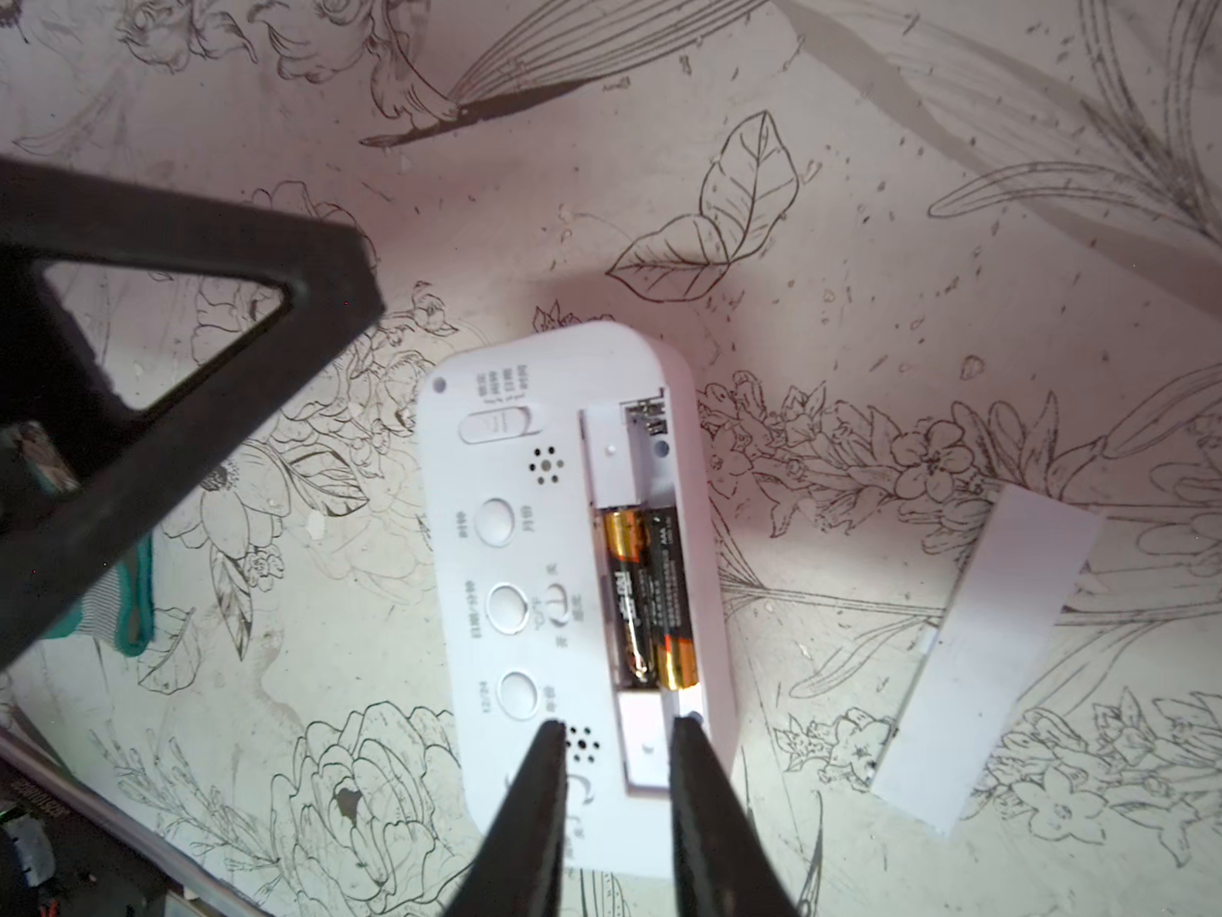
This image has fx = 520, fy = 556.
the white cover at column 987, row 659 tip-to-tip length: 10 centimetres
depth of the white cover at column 987, row 659: 15 centimetres
depth reading for the alarm at column 578, row 578: 14 centimetres
